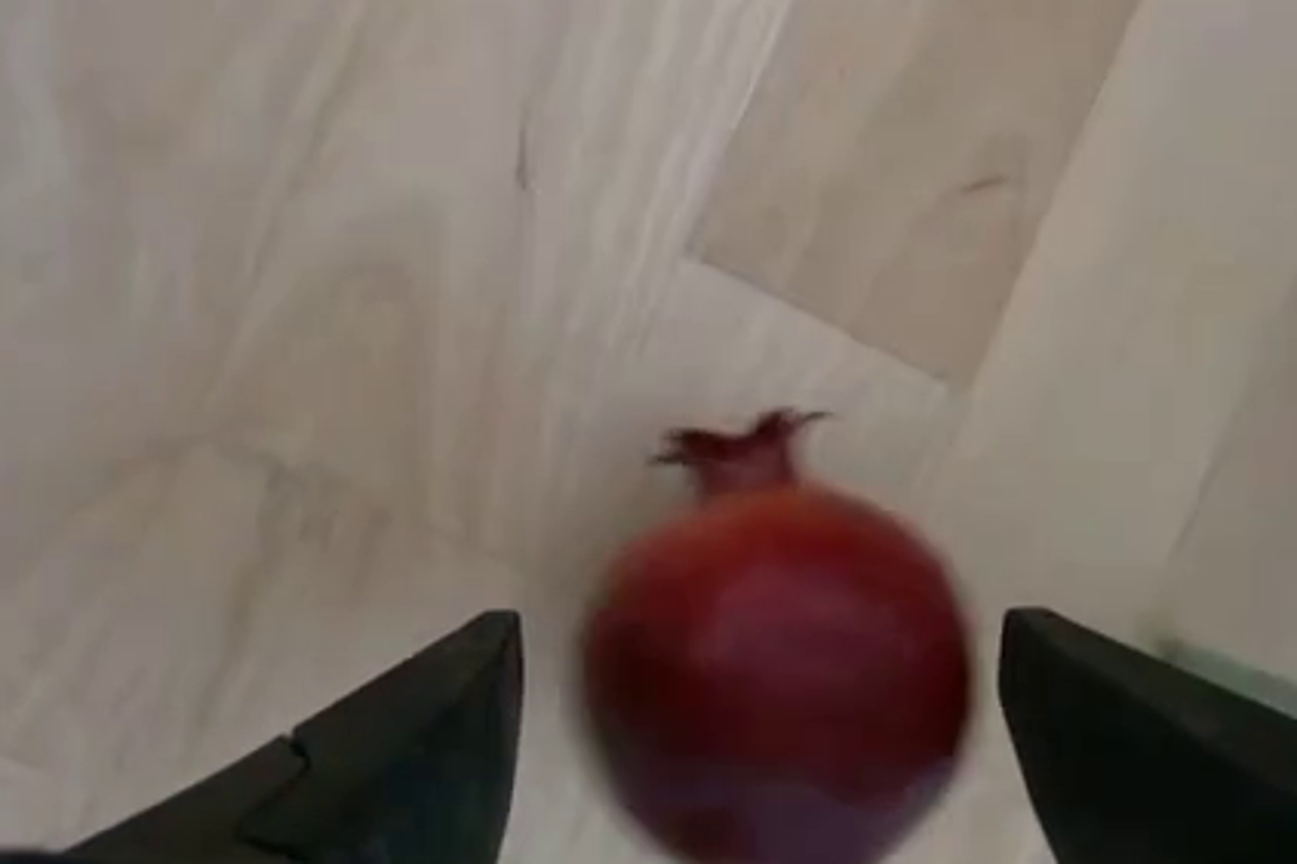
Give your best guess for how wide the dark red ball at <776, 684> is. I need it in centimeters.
about 4.5 cm

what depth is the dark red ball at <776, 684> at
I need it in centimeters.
about 10.3 cm

